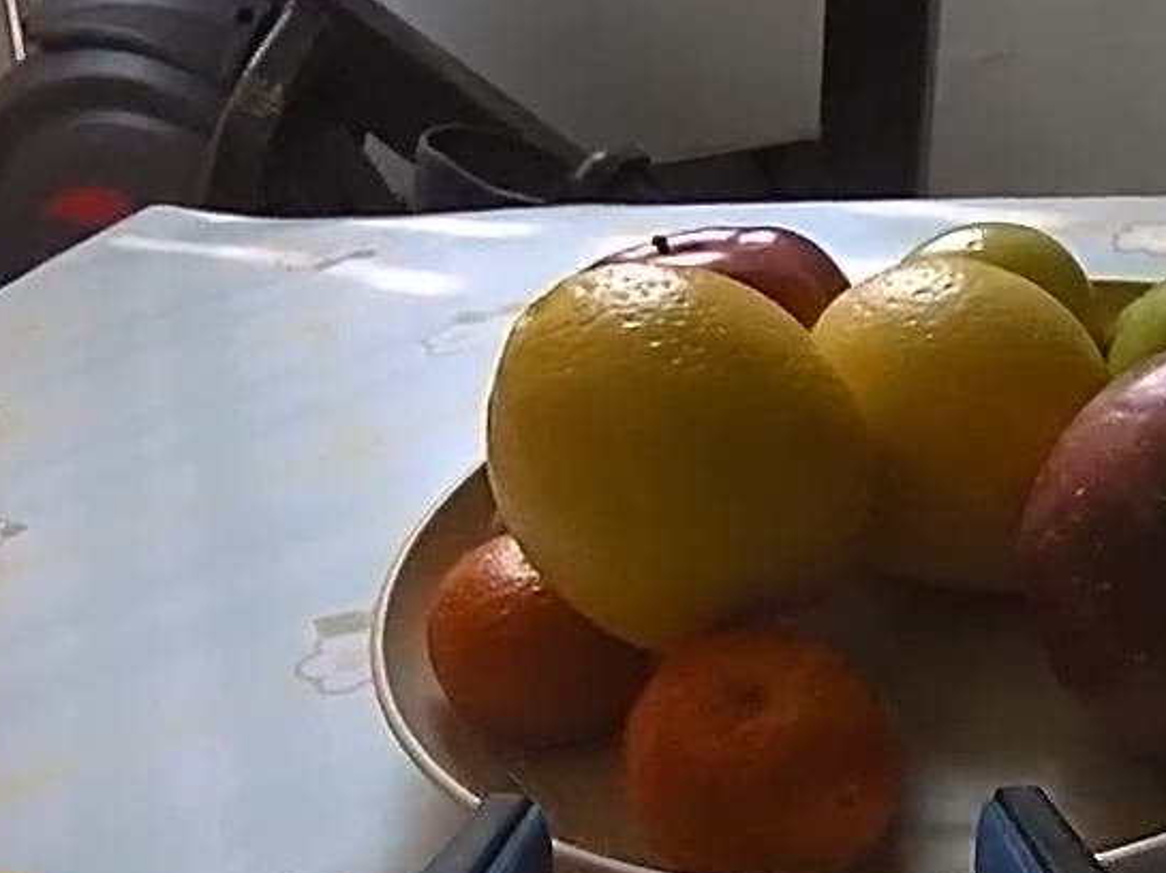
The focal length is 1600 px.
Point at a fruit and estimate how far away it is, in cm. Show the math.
Position in the image: (672, 435)
Edge pixels: (607, 266), (734, 614)
Size in the image = √((734 − 607)² + (614 − 266)²) = 370 px
Actual size ≈ 5.7 cm
Depth = focal length × actual size ÷ size in the image = 1600 × 5.7 ÷ 370 = 24.6 cm
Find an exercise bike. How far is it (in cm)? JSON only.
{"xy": [195, 58], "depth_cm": 101.0}
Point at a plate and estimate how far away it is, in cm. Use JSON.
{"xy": [980, 715], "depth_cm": 25.4}
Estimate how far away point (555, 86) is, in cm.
126.6
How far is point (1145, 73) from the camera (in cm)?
109.1
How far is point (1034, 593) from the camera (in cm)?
22.2
